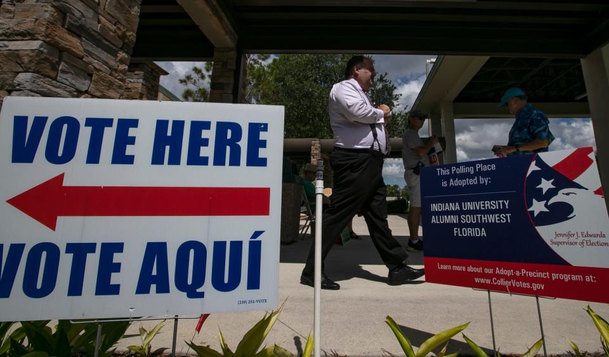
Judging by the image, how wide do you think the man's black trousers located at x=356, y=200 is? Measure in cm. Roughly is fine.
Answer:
Roughly 43 cm.
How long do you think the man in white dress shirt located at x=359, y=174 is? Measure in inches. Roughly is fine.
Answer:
I'd guess 64 in.
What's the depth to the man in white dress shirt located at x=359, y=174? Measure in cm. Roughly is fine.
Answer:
It's about 227 cm away.
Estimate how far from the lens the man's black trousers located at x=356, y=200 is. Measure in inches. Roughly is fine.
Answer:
About 90 in from the camera.
